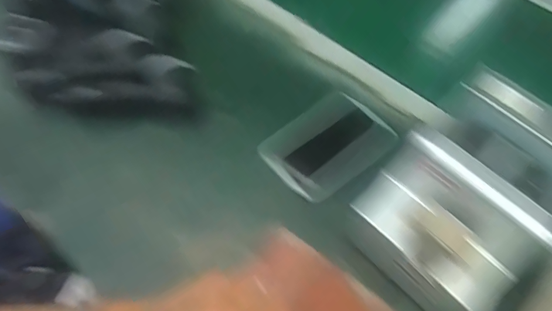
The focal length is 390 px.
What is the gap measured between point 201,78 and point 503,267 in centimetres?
38.6

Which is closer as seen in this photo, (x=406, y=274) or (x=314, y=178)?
(x=406, y=274)

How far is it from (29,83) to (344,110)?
1.349 ft

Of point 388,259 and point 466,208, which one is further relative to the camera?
point 388,259

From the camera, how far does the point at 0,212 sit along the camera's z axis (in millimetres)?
923

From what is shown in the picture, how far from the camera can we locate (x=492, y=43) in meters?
1.01

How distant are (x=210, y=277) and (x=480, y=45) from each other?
101.9 cm

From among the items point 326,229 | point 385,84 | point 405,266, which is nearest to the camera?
point 405,266

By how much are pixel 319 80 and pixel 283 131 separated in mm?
98

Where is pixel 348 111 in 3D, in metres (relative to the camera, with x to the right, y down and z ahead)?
(0.095, -0.057, 0.506)

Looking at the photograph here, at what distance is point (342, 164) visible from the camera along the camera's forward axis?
46.9 centimetres

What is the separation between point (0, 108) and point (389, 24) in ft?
2.80

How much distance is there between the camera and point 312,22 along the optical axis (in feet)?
2.52

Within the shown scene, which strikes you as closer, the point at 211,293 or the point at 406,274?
the point at 211,293

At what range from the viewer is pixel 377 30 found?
87.6 centimetres

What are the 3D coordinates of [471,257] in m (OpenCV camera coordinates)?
(0.175, 0.092, 0.350)

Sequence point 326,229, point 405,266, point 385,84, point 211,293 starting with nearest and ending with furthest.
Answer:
point 211,293
point 405,266
point 326,229
point 385,84

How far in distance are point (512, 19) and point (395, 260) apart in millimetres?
814

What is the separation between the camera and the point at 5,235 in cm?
93.5

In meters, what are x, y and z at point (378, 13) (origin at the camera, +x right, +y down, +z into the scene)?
(0.224, -0.309, 0.852)

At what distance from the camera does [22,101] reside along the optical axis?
81.0 cm

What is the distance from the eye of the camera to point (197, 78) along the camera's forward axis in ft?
1.63

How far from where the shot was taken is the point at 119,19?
533 millimetres
